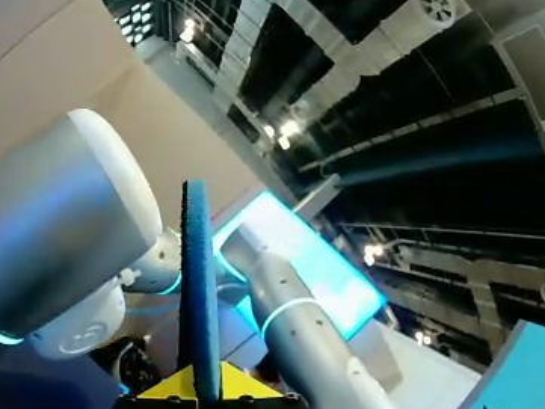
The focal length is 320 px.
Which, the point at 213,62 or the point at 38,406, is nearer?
the point at 38,406

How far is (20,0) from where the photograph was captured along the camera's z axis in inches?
51.52

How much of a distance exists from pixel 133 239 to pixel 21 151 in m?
0.075

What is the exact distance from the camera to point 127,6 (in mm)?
7142

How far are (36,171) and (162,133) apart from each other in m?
2.316

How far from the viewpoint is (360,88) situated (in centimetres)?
634.1

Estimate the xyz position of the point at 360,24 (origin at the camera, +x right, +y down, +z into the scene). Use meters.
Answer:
(1.709, -3.258, 5.015)

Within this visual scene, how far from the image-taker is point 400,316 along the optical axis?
9.193 metres

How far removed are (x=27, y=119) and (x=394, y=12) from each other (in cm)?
523.1

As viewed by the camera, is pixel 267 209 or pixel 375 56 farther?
pixel 375 56

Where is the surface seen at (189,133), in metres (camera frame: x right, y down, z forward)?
(-0.603, -0.540, 2.295)

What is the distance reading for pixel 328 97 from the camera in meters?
7.095

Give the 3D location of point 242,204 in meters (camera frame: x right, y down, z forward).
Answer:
(-0.214, 0.000, 2.269)

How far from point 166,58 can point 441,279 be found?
1048.9 centimetres

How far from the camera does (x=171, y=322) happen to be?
189.9 cm

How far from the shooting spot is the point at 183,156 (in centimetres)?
225.5

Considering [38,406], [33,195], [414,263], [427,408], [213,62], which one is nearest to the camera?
[33,195]

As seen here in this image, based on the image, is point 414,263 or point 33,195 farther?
point 414,263

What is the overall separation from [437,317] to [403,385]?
687.4 cm

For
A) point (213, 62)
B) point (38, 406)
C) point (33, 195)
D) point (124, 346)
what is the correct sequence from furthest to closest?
point (213, 62) → point (124, 346) → point (38, 406) → point (33, 195)

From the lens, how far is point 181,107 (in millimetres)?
2324

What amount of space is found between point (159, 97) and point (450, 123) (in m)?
4.971

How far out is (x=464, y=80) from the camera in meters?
4.262
